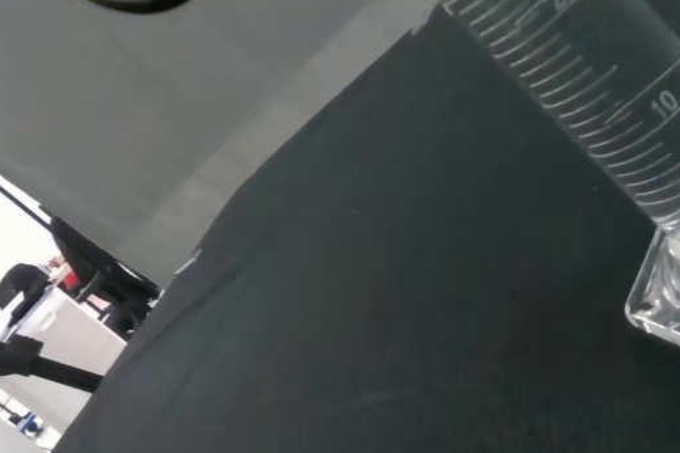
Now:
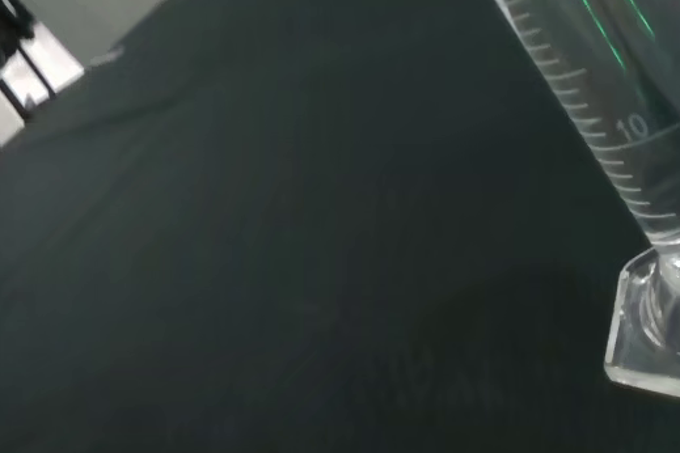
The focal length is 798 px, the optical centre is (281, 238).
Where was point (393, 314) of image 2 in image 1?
[476, 360]
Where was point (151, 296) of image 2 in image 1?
[229, 451]
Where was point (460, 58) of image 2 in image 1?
[494, 100]
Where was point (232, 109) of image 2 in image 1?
[292, 247]
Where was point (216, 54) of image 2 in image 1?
[276, 212]
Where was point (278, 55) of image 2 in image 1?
[327, 186]
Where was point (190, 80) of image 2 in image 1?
[255, 243]
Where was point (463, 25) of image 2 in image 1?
[490, 75]
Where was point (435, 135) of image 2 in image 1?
[484, 173]
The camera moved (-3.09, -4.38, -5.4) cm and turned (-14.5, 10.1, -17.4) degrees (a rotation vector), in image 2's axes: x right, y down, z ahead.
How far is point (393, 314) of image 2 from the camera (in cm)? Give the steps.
Match in image 1: (476, 360)
Lens distortion: small
With the camera's turn undone = (476, 360) rotated by (14.5, -10.1, 17.4) degrees = (318, 189)
Parallax in y = 189 - 314 = -125 px
Pixels from centre = 189 - 238 = -49 px
Depth = (focal length × move down - pixels from centre × move ahead) / parallax = (798 × (-4.38) - (-49) × (-5.4)) / (-125) = (-3495.24 - 264.6) / (-125) = -3759.84 / (-125) = 30.1 cm
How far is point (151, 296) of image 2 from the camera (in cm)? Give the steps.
Match in image 1: (229, 451)
Lens distortion: small
With the camera's turn undone = (229, 451) rotated by (14.5, -10.1, 17.4) degrees = (58, 204)
Parallax in x = 58 - 151 = -93 px
Pixels from centre = 58 - 281 = -223 px
Depth = (focal length × move right - pixels from centre × move ahead) / parallax = (798 × (-3.09) - (-223) × (-5.4)) / (-93) = (-2465.82 - 1204.2) / (-93) = -3670.02 / (-93) = 39.5 cm
